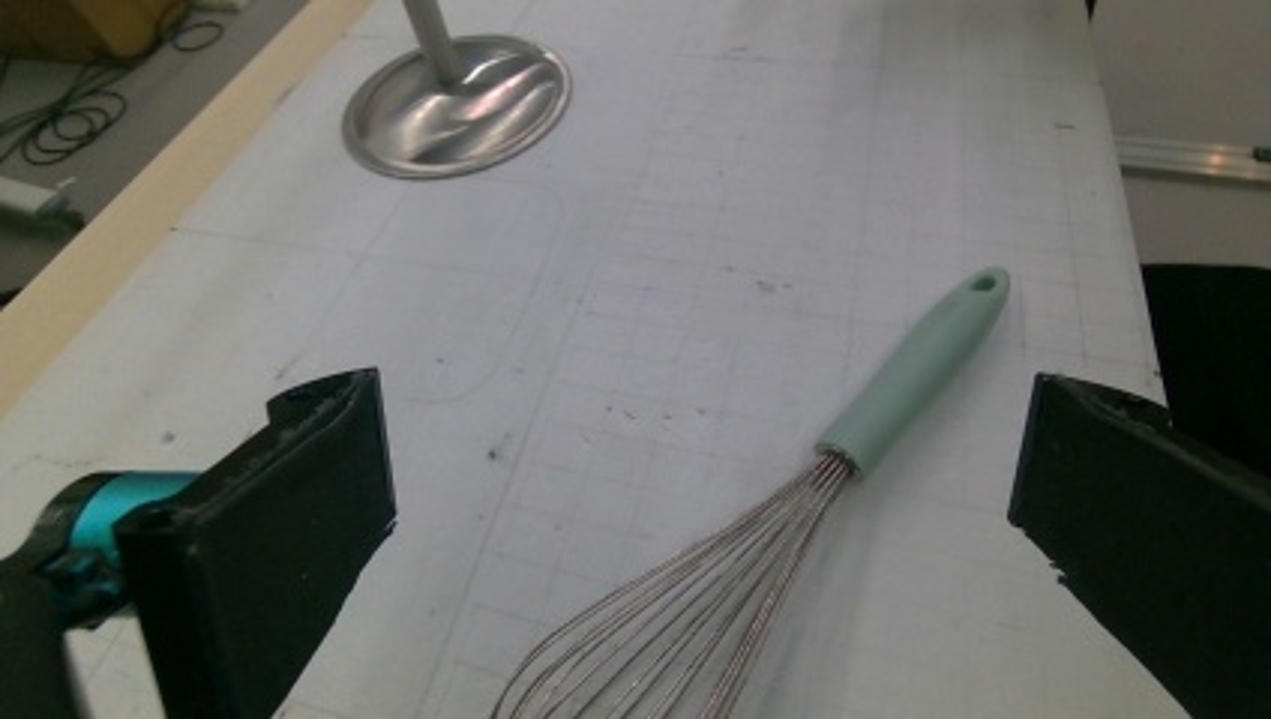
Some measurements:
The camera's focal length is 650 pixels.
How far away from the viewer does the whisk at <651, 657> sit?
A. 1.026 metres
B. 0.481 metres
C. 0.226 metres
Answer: C
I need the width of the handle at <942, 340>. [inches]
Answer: 0.8 inches.
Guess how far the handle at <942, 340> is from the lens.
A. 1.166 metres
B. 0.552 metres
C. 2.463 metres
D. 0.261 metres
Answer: D
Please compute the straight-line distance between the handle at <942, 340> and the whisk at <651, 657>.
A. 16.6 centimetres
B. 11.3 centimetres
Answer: A
